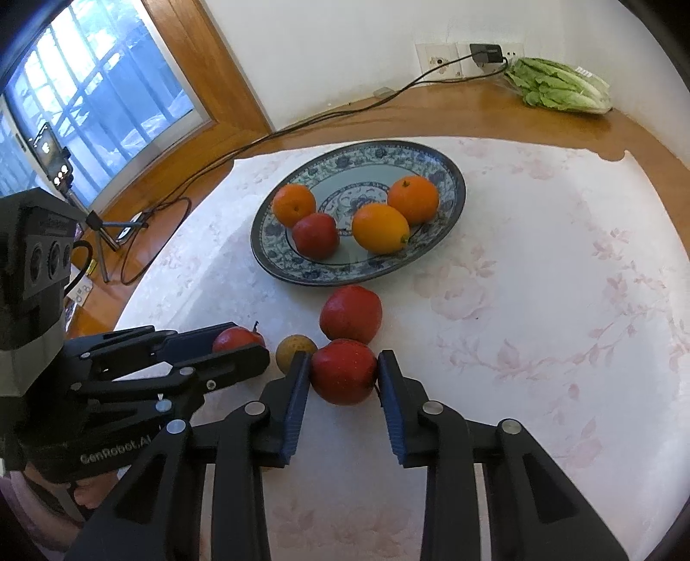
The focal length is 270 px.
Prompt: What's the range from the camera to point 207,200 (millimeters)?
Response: Around 346 millimeters.

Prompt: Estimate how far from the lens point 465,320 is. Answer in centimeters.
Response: About 13.6 centimeters from the camera.

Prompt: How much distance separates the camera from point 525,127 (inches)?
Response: Somewhere near 9.3 inches.

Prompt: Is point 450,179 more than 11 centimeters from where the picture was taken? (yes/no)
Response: Yes

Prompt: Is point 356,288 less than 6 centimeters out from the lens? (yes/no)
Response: No

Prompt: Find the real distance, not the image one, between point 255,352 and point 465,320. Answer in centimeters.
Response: Just about 11.5 centimeters.

